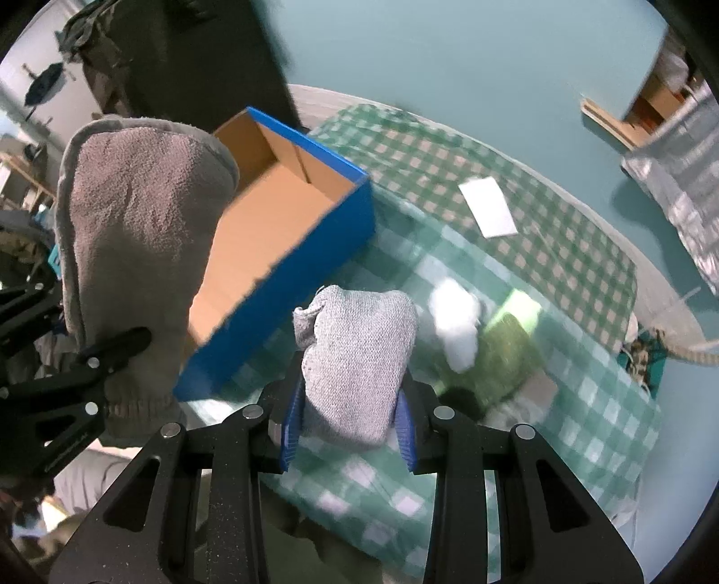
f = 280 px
In this photo, of the checked cloth and the grey sock, the more distant one is the checked cloth.
The grey sock is roughly 3.7 cm across.
The grey sock located at column 359, row 354 lies at a distance from the box located at column 287, row 224 of about 30.2 cm.
The camera sees the box at a depth of 36.1 cm.
